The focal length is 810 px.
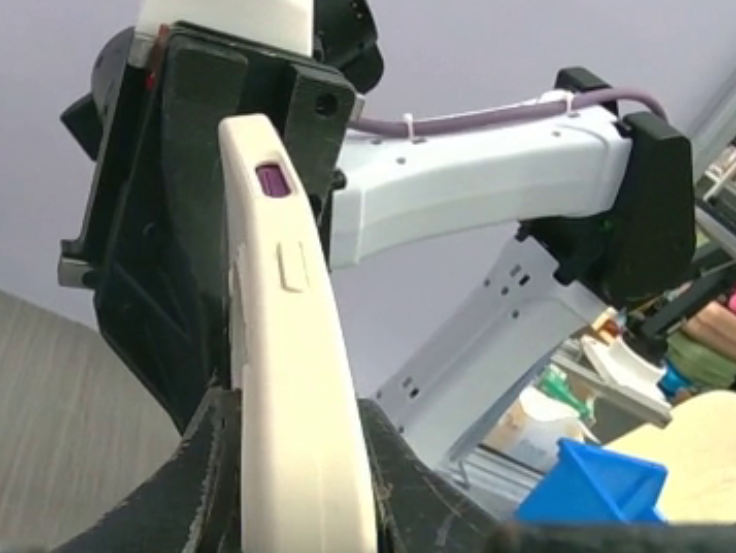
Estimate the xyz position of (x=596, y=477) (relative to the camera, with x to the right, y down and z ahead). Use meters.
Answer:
(0.264, 0.233, 0.942)

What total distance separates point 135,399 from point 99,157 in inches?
19.88

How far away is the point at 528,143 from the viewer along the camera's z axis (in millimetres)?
434

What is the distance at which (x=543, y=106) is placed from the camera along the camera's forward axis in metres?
0.456

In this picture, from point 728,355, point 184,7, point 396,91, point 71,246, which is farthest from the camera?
point 728,355

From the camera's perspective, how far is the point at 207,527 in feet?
0.269

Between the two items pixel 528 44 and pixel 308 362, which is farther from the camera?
pixel 528 44

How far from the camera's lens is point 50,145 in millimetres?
748

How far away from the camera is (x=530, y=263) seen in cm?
52.6

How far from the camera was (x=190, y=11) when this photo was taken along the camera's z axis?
0.821 ft

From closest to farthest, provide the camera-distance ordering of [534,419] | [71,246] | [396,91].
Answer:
[71,246] → [396,91] → [534,419]

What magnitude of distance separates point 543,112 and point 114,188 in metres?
0.270

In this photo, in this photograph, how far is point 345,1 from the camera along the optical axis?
33.2 centimetres

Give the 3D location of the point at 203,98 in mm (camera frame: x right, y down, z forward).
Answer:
(-48, -52, 235)

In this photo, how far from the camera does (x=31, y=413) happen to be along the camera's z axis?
63.5 centimetres

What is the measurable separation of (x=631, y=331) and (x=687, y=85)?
81.7 centimetres

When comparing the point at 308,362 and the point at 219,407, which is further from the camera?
the point at 219,407

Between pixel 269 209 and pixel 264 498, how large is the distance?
63 mm

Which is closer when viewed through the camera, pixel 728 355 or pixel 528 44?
pixel 528 44

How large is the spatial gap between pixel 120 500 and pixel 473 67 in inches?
19.55

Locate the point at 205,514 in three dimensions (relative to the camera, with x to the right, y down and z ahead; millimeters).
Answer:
(-18, 26, 86)

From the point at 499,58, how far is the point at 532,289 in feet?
1.085

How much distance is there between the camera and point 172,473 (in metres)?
0.100
